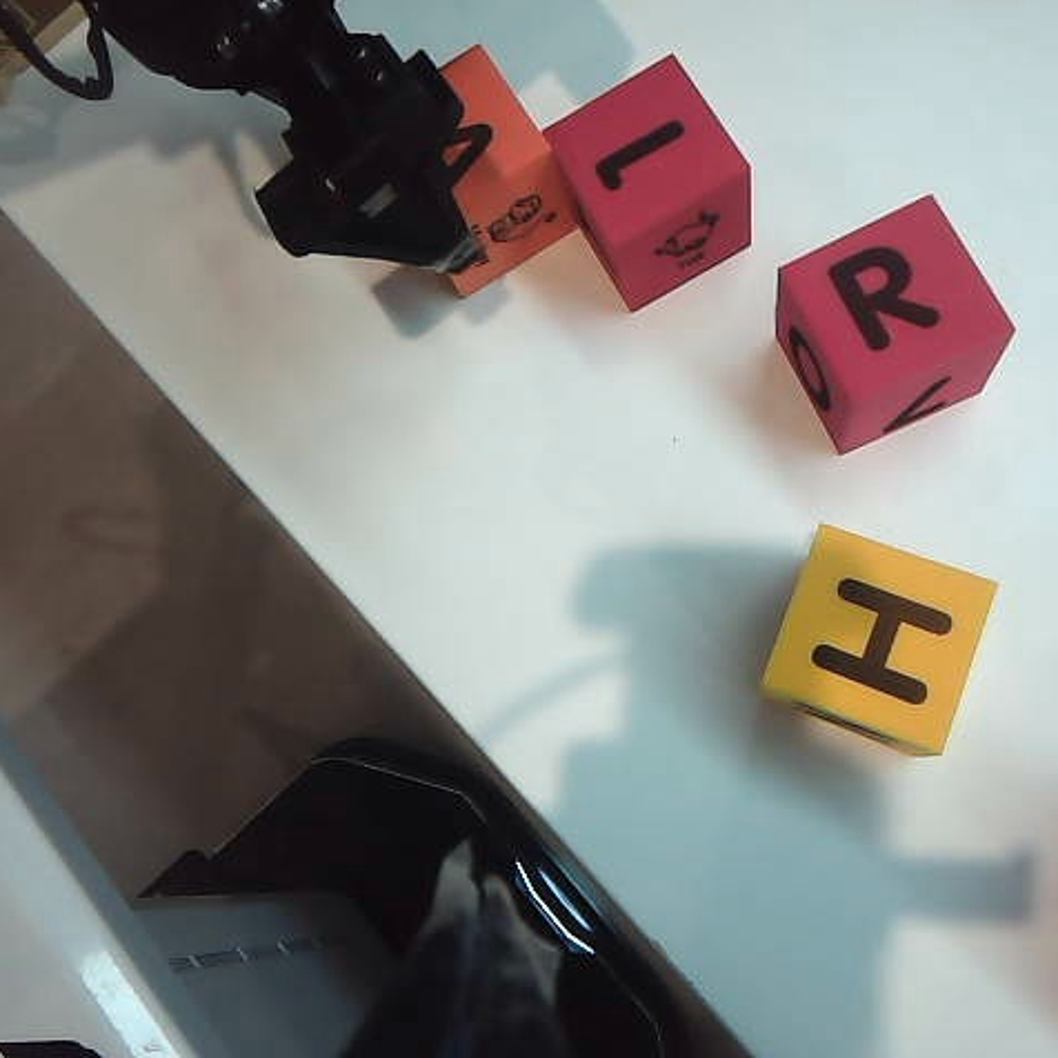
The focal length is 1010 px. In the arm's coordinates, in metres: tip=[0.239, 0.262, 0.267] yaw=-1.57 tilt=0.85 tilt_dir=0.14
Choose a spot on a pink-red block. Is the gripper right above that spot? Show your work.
Pink-red block: pixel (661, 181)
Where the gripper would land: (671, 851)
Offset right in the image ≈ 0.004 m
Offset up in the image ≈ 0.204 m
Image right, in the arm's axes = (cos(yaw), sin(yaw)) = (cos(-1.57), sin(-1.57)) = (0.001, -1.000)
Image up, in the arm's axes = (-sin(yaw), cos(yaw)) = (1.000, 0.001)
Move = offset right · image right + offset up · image up = 0.004 · (0.001, -1.000) + 0.204 · (1.000, 0.001) = (0.204, -0.004) m
Goal = tip + move = (0.239, 0.262) + (0.204, -0.004) = (0.443, 0.258) m
Distance to move = √(0.204² + (-0.004)²) = 0.204 m
Lined up (within 0.02 m)? 0.204 ≥ 0.02, so no
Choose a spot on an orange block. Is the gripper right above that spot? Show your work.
Orange block: pixel (512, 196)
Where the gripper would land: (671, 851)
Offset right in the image ≈ -0.048 m
Offset up in the image ≈ 0.212 m
Image right, in the arm's axes = (cos(yaw), sin(yaw)) = (cos(-1.57), sin(-1.57)) = (0.001, -1.000)
Image up, in the arm's axes = (-sin(yaw), cos(yaw)) = (1.000, 0.001)
Move = offset right · image right + offset up · image up = -0.048 · (0.001, -1.000) + 0.212 · (1.000, 0.001) = (0.212, 0.048) m
Goal = tip + move = (0.239, 0.262) + (0.212, 0.048) = (0.451, 0.310) m
Distance to move = √(0.212² + 0.048²) = 0.217 m
Lined up (within 0.02 m)? 0.217 ≥ 0.02, so no
